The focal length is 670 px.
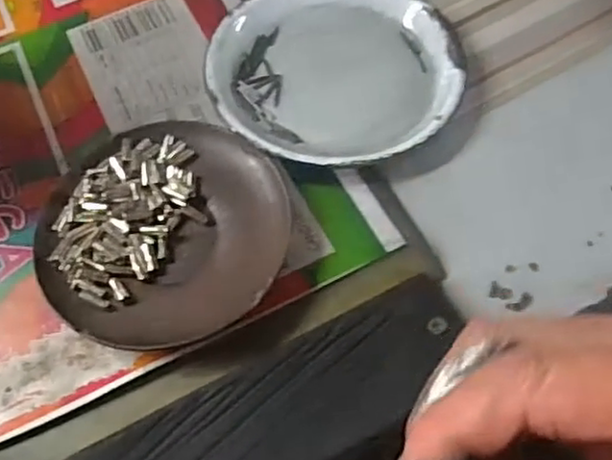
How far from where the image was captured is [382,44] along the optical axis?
376 millimetres

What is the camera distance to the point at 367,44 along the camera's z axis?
0.38 meters

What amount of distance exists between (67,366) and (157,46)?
0.19m

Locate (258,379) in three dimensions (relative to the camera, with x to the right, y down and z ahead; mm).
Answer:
(-20, 61, 279)

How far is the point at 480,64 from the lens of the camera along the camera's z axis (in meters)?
0.37

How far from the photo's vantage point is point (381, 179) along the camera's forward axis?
334 millimetres

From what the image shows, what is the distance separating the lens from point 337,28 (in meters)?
0.38

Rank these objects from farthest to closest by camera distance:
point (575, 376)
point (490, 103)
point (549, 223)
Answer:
point (490, 103)
point (549, 223)
point (575, 376)

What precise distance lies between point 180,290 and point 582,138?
21.6 centimetres

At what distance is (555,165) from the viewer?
0.34 m

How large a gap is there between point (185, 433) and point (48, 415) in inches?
2.34

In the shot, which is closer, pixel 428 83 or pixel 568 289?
pixel 568 289

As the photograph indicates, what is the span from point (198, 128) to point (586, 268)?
0.20 metres

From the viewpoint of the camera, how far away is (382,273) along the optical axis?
0.31 metres

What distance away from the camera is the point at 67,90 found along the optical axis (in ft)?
1.21

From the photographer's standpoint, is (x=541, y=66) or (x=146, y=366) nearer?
(x=146, y=366)

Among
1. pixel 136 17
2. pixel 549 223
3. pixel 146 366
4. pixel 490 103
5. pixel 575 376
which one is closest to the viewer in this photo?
pixel 575 376

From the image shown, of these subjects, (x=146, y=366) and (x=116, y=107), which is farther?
(x=116, y=107)

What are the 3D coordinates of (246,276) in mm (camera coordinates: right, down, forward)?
(-26, 20, 295)

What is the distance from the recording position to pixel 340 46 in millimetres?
376

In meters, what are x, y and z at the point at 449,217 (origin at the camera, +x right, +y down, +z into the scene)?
(0.068, -0.007, 0.325)

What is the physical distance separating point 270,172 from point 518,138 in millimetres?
131

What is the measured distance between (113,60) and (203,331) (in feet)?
0.60
